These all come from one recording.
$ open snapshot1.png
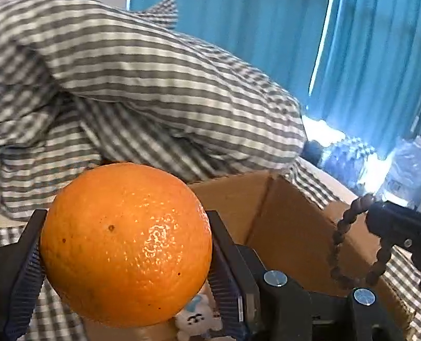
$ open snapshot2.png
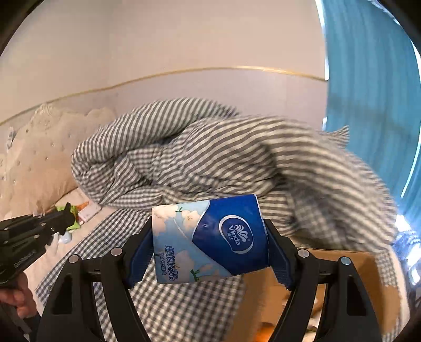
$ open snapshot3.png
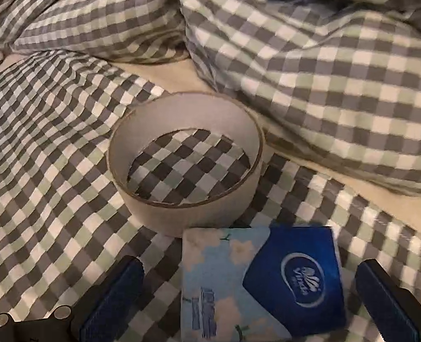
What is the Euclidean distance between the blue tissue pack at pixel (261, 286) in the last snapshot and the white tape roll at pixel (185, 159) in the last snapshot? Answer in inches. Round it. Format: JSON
{"result_in": 3}
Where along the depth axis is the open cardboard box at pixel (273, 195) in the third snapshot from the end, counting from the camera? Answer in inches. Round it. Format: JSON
{"result_in": 17}
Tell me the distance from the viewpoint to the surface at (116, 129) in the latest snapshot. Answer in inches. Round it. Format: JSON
{"result_in": 5}
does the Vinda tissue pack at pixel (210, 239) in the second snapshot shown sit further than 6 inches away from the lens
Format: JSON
{"result": false}
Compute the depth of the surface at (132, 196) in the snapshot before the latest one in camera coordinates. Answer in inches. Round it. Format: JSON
{"result_in": 22}
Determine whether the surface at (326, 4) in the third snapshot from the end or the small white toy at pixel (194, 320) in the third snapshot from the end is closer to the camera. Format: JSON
{"result": "small white toy at pixel (194, 320) in the third snapshot from the end"}
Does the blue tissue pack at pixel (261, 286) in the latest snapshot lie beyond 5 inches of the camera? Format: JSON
{"result": false}
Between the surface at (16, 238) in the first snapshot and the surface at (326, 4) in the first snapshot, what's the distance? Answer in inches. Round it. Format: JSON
{"result_in": 93}
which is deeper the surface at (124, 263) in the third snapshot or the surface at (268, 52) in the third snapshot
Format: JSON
{"result": "surface at (268, 52) in the third snapshot"}
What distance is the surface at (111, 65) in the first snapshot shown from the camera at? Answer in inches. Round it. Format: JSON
{"result_in": 14}
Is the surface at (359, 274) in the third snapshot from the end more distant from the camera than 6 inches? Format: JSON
{"result": true}
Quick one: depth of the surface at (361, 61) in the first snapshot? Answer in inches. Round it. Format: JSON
{"result_in": 81}
